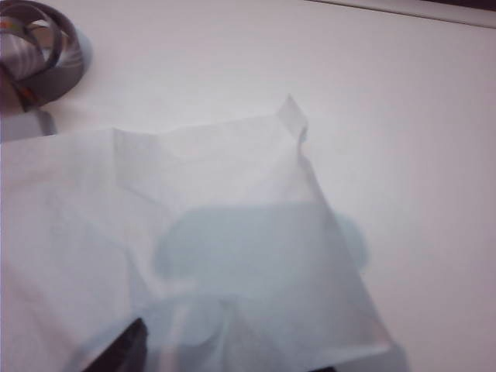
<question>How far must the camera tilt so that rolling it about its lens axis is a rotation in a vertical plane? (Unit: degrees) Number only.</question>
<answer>68</answer>
